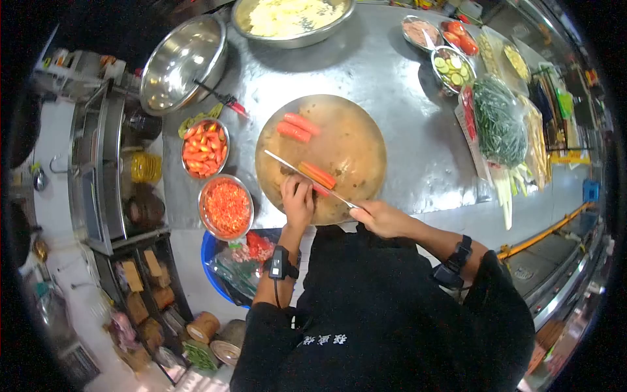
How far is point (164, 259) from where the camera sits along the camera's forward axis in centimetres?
116.4

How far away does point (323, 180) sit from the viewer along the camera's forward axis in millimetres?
493

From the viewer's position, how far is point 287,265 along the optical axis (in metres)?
0.397

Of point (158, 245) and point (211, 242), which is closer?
point (211, 242)

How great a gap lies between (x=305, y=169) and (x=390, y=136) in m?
0.255

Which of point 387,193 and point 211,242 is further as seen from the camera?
point 211,242

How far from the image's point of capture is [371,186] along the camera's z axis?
0.496 m

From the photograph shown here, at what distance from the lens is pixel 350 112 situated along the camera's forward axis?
1.603ft

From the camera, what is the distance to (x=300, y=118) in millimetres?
494

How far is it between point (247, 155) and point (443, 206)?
0.607m

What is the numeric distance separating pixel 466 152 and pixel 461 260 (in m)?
0.401

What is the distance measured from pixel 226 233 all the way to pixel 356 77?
1.978ft

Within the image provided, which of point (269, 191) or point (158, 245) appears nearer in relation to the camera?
point (269, 191)

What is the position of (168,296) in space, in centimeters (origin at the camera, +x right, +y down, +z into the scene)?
(-119.8, 88.4, 114.4)

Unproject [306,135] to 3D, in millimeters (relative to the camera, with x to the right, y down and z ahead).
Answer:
(-20, -135, 494)

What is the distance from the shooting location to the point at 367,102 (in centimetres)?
51.6

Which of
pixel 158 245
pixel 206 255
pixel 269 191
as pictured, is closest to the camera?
pixel 269 191

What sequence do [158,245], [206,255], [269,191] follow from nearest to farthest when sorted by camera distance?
1. [269,191]
2. [206,255]
3. [158,245]

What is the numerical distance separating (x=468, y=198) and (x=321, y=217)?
48.0 cm

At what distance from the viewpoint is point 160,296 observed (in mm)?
1074

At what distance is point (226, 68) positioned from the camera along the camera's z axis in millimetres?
546

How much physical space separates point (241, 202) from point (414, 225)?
457mm

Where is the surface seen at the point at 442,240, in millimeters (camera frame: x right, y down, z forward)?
(222, 88, 288)
